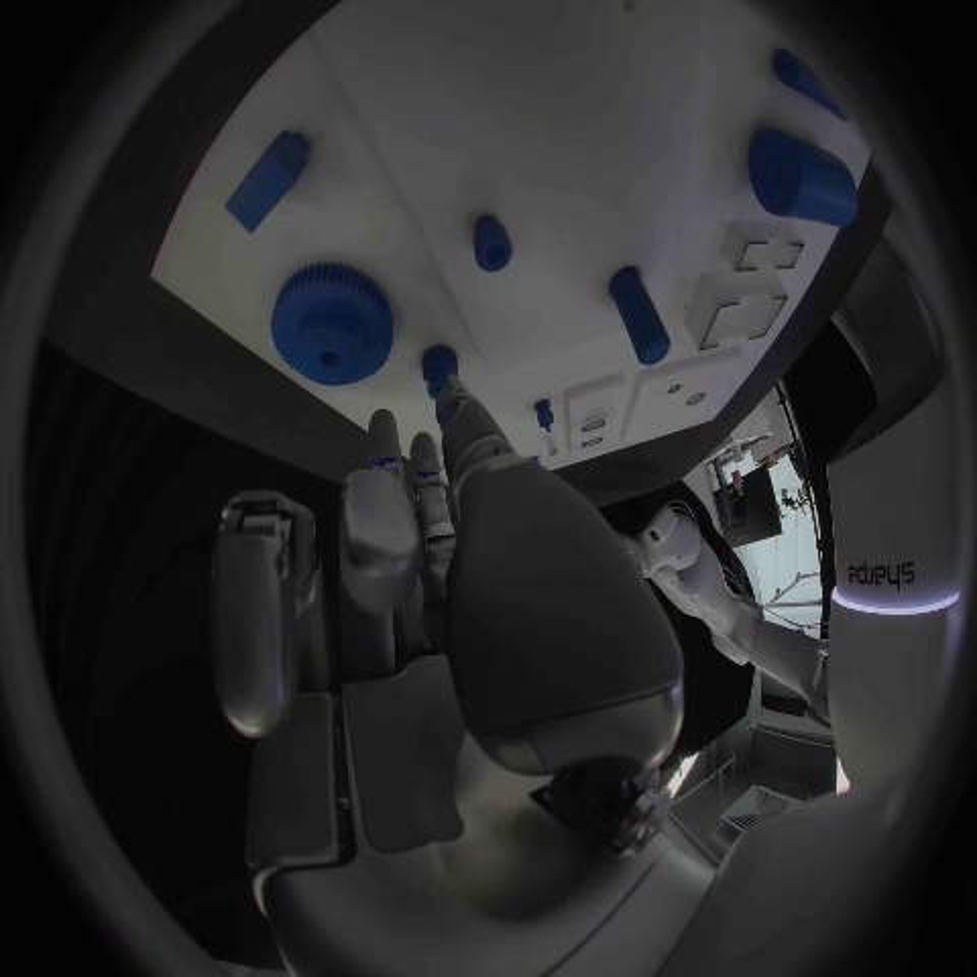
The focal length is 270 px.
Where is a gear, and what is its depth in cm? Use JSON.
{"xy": [330, 320], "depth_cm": 10.1}
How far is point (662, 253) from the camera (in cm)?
9.4
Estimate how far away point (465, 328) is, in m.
0.14
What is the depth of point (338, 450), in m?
0.24
